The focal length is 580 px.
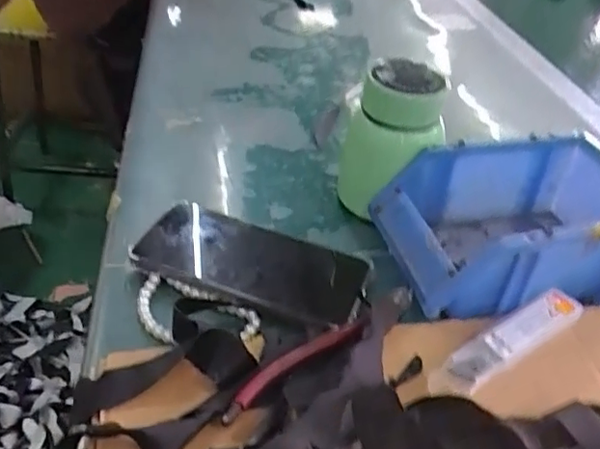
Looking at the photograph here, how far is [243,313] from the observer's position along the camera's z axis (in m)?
0.389

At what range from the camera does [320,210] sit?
0.500 m

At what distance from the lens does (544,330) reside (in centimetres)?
37.4

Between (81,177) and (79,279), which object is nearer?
(79,279)

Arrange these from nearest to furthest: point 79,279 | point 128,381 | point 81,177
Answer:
1. point 128,381
2. point 79,279
3. point 81,177

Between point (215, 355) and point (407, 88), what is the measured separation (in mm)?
244

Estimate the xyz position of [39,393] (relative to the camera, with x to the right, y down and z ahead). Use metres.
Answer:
(-0.509, 0.330, 1.135)

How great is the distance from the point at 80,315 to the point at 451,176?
3.886 feet

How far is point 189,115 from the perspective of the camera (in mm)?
646

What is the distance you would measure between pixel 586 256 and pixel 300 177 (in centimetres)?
25.0

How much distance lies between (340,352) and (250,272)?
9.8 cm

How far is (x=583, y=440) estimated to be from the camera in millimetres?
301

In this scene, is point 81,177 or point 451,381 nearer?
point 451,381

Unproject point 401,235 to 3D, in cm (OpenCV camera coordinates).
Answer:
(7.4, 0.8, 42.5)

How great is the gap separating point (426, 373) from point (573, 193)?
250 millimetres

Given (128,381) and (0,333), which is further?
(0,333)

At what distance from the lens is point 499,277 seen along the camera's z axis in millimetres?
376

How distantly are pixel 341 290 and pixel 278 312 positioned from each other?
0.049 meters

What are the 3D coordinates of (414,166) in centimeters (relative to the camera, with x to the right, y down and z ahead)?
(8.7, -4.4, 44.0)

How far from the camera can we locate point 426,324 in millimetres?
383

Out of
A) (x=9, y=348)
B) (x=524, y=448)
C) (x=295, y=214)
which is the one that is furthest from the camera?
(x=9, y=348)

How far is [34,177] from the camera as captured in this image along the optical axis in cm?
178.1

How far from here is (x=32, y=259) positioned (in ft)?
5.062
